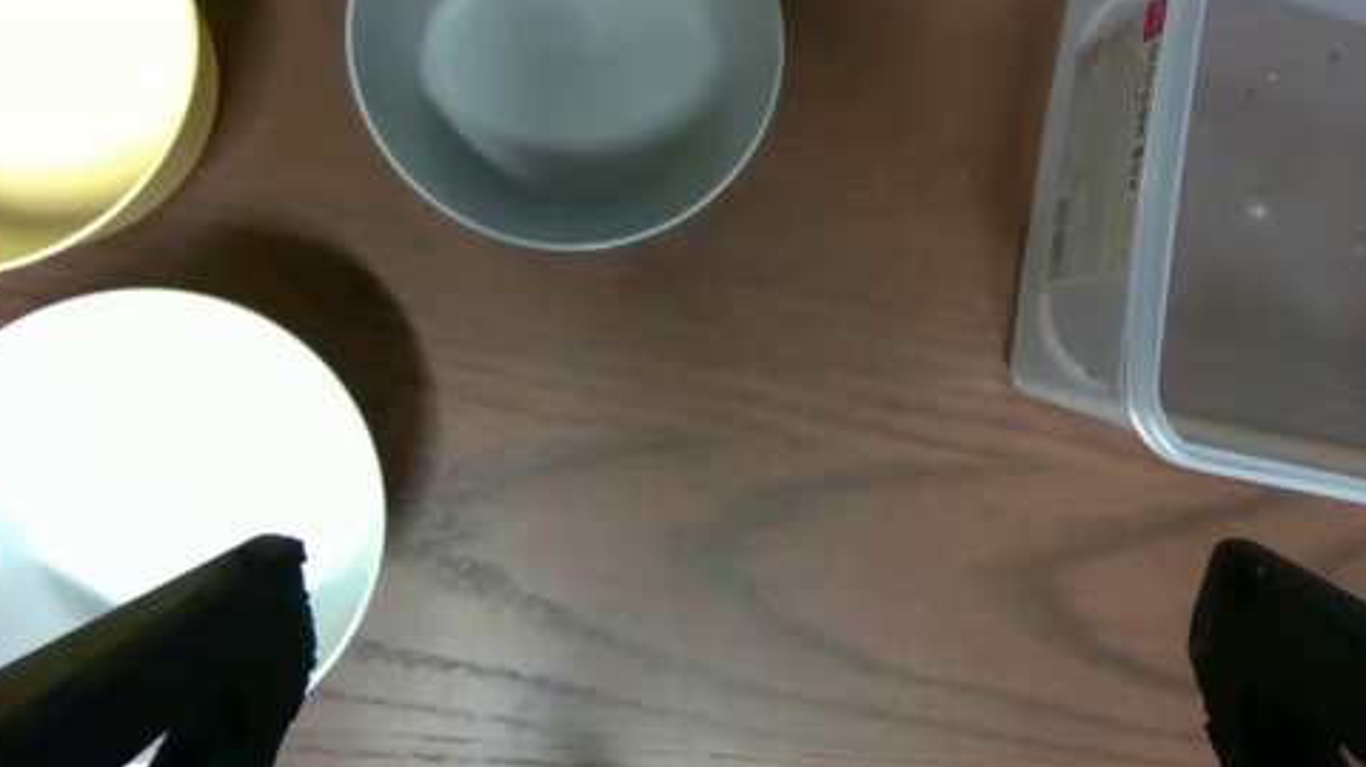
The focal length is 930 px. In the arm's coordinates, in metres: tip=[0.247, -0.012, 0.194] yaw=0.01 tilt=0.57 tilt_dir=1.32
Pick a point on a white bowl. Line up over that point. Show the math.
White bowl: at (135, 434)
Going straight down, the gripper lands at: (627, 421)
Gap right in the image ≈ -0.146 m
Gap up in the image ≈ -0.005 m
Image right, in the arm's axes = (cos(yaw), sin(yaw)) = (cos(0.01), sin(0.01)) = (1.000, 0.010)
Image up, in the arm's axes = (-sin(yaw), cos(yaw)) = (-0.010, 1.000)
Move = gap right × image right + gap up × image up = -0.146 × (1.000, 0.010) + (-0.005) × (-0.010, 1.000) = (-0.146, -0.006) m
New position = tip + move = (0.247, -0.012) + (-0.146, -0.006) = (0.101, -0.018) m
Distance to move = √((-0.146)² + (-0.006)²) = 0.146 m
Lined up before the move (within 0.02 m)? 0.146 ≥ 0.02, so no
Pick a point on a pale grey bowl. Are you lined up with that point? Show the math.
Pale grey bowl: at (566, 12)
Going straight down, the gripper lands at: (627, 421)
Gap right in the image ≈ -0.024 m
Gap up in the image ≈ 0.131 m
Image right, in the arm's axes = (cos(yaw), sin(yaw)) = (cos(0.01), sin(0.01)) = (1.000, 0.010)
Image up, in the arm's axes = (-sin(yaw), cos(yaw)) = (-0.010, 1.000)
Move = gap right × image right + gap up × image up = -0.024 × (1.000, 0.010) + 0.131 × (-0.010, 1.000) = (-0.025, 0.131) m
New position = tip + move = (0.247, -0.012) + (-0.025, 0.131) = (0.222, 0.119) m
Distance to move = √((-0.025)² + 0.131²) = 0.133 m
Lined up (within 0.02 m)? 0.133 ≥ 0.02, so no
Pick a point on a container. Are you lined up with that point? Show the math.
Container: at (1333, 297)
Going straight down, the gripper lands at: (627, 421)
Gap right in the image ≈ 0.255 m
Gap up in the image ≈ 0.044 m
Image right, in the arm's axes = (cos(yaw), sin(yaw)) = (cos(0.01), sin(0.01)) = (1.000, 0.010)
Image up, in the arm's axes = (-sin(yaw), cos(yaw)) = (-0.010, 1.000)
Move = gap right × image right + gap up × image up = 0.255 × (1.000, 0.010) + 0.044 × (-0.010, 1.000) = (0.255, 0.047) m
New position = tip + move = (0.247, -0.012) + (0.255, 0.047) = (0.502, 0.035) m
Distance to move = √(0.255² + 0.047²) = 0.259 m
Lined up (within 0.02 m)? 0.259 ≥ 0.02, so no
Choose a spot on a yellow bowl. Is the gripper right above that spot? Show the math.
Yellow bowl: at (21, 86)
Going straight down, the gripper lands at: (627, 421)
Gap right in the image ≈ -0.185 m
Gap up in the image ≈ 0.099 m
Image right, in the arm's axes = (cos(yaw), sin(yaw)) = (cos(0.01), sin(0.01)) = (1.000, 0.010)
Image up, in the arm's axes = (-sin(yaw), cos(yaw)) = (-0.010, 1.000)
Move = gap right × image right + gap up × image up = -0.185 × (1.000, 0.010) + 0.099 × (-0.010, 1.000) = (-0.186, 0.097) m
New position = tip + move = (0.247, -0.012) + (-0.186, 0.097) = (0.061, 0.085) m
Distance to move = √((-0.186)² + 0.097²) = 0.210 m
Lined up (within 0.02 m)? 0.210 ≥ 0.02, so no
